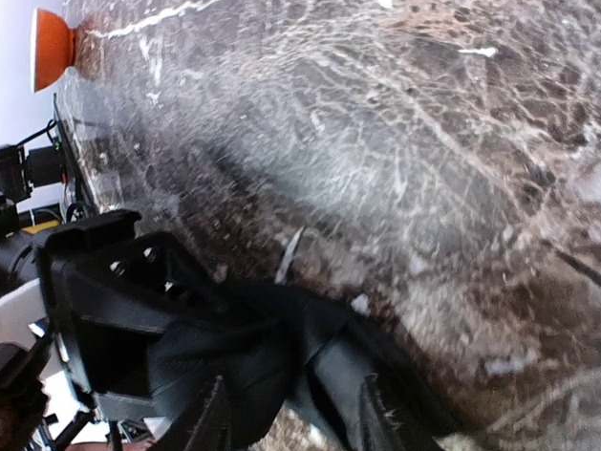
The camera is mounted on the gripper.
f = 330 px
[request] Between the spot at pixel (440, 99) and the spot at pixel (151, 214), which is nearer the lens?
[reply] The spot at pixel (440, 99) is nearer.
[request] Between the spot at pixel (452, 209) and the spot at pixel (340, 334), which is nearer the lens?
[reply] The spot at pixel (452, 209) is nearer the lens.
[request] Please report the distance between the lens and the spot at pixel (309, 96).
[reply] 9.3 centimeters.
